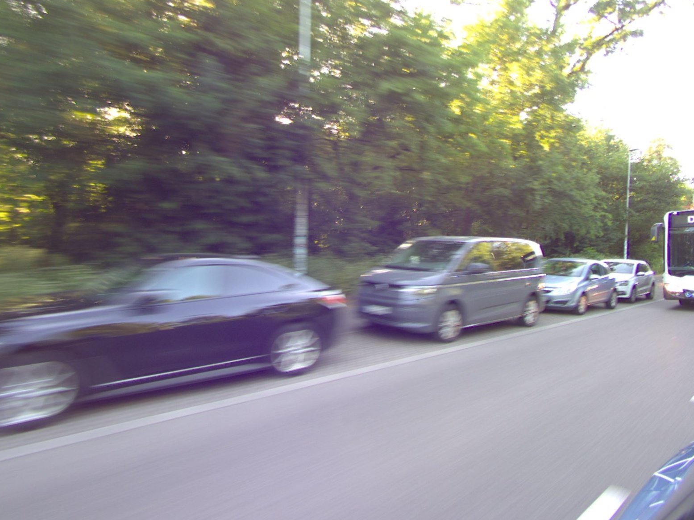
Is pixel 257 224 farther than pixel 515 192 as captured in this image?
No

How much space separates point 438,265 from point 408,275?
791 mm

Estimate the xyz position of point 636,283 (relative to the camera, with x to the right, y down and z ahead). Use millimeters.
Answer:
(9821, 773, 15982)

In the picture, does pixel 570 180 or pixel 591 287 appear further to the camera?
pixel 570 180

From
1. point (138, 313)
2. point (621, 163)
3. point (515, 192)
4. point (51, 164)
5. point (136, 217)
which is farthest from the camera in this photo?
point (621, 163)

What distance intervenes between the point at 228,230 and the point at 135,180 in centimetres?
242

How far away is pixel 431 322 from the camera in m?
7.62

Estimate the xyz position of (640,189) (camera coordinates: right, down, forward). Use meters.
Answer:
(21.56, -5.03, 34.47)

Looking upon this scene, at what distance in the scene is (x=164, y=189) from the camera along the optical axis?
9329 mm

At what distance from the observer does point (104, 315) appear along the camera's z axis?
13.0ft

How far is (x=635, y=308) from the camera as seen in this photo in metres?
13.6

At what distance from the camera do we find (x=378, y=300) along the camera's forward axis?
8119 mm

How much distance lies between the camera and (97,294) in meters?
4.40

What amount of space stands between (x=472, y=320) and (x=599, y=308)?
284 inches

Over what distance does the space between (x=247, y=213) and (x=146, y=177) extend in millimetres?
2396

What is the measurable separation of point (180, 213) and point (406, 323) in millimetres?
5575

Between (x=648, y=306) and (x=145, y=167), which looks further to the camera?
(x=648, y=306)

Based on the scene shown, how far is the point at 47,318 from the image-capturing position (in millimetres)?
3678

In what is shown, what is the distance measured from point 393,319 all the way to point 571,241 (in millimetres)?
27152

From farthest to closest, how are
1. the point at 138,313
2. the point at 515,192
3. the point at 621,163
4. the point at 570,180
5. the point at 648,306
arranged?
1. the point at 621,163
2. the point at 570,180
3. the point at 515,192
4. the point at 648,306
5. the point at 138,313

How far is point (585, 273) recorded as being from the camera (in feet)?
41.4

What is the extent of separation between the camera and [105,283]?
5.29m

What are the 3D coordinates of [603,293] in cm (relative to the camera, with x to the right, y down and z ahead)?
(735, 93, 1342)
